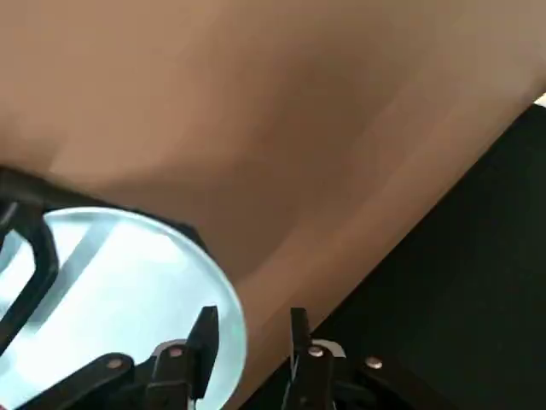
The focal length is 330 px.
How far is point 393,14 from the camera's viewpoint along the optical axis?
0.274 metres

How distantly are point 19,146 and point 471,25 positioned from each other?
0.406m

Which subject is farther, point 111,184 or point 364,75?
point 364,75

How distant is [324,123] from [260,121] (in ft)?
0.231

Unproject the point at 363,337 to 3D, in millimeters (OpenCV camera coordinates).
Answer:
(153, 225, 565)

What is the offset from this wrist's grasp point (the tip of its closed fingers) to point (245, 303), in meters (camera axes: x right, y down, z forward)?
(-0.029, 0.072, 0.274)

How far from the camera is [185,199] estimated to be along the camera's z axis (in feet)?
0.905

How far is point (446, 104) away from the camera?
398mm

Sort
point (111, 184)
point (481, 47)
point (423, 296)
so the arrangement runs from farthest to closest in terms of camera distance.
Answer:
point (423, 296)
point (481, 47)
point (111, 184)

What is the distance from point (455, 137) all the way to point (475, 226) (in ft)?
0.524

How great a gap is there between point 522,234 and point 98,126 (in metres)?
0.567

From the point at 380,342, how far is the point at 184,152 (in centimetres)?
46.9

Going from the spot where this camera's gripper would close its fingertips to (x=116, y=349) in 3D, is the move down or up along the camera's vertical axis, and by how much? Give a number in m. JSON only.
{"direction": "down", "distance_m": 0.049}

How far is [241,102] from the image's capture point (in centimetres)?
24.8

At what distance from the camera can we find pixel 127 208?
250 mm

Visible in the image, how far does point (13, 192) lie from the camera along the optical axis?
0.179 m

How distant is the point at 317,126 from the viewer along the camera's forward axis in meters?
0.306

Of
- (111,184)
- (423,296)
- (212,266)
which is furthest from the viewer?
(423,296)

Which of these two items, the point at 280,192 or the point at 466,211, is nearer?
the point at 280,192

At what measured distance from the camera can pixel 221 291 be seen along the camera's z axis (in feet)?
0.711

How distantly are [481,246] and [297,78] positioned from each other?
0.429m

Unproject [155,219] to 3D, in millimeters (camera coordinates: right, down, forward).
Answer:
(-96, 10, 267)

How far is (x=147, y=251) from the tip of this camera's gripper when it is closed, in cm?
9.8

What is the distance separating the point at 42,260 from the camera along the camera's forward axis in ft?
0.611

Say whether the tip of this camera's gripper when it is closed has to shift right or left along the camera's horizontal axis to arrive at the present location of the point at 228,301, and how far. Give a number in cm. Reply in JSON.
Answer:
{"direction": "left", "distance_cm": 2.1}

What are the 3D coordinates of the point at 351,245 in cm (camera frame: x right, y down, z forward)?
(11.5, 5.8, 48.9)

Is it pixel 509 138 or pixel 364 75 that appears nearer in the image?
pixel 364 75
